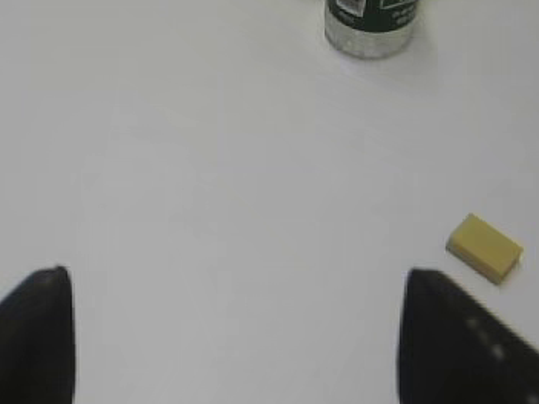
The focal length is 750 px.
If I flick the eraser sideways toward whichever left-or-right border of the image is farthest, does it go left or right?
Left.
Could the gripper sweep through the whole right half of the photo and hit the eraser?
Yes.
